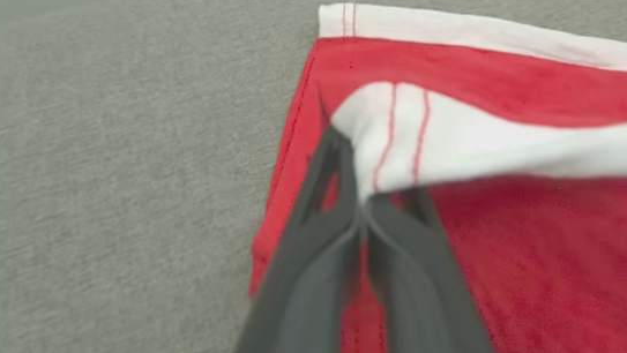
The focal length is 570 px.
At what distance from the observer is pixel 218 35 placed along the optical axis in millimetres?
279

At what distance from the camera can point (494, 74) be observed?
24.2 cm

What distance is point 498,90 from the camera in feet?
0.758

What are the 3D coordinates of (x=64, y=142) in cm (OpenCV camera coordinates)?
(-10.2, -1.5, 24.2)

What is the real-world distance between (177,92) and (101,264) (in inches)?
3.28

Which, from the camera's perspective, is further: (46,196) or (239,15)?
(239,15)

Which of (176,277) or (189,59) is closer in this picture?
(176,277)

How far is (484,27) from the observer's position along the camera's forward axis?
261 millimetres

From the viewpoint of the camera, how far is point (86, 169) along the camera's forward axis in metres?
0.233

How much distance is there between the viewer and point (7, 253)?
213 millimetres

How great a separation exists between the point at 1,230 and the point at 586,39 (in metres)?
0.259

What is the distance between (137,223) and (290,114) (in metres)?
0.072

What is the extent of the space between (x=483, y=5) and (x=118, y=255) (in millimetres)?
208

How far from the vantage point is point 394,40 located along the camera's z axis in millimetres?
263

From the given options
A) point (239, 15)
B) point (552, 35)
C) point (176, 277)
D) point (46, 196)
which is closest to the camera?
point (176, 277)

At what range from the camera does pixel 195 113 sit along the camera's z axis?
0.809 feet

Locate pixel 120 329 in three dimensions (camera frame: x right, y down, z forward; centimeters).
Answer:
(-6.1, 4.8, 19.4)

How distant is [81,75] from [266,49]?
8.5 cm

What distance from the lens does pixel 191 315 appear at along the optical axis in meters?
0.195

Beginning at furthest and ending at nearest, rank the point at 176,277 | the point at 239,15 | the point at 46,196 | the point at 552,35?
the point at 239,15, the point at 552,35, the point at 46,196, the point at 176,277

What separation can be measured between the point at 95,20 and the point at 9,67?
0.047 meters

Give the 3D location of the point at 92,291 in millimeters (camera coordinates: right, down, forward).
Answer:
(-73, 38, 202)
